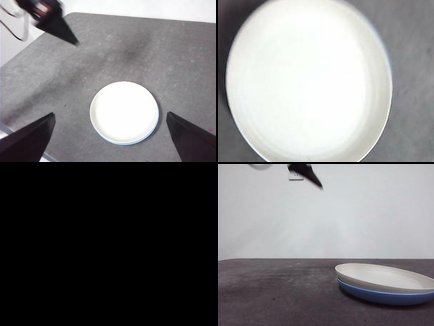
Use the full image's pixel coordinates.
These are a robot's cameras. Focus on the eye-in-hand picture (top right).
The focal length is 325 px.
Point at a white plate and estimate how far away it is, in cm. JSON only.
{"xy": [310, 84], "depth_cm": 38.8}
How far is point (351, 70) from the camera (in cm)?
41.2
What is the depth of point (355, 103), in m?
0.41
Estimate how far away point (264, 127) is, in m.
0.36
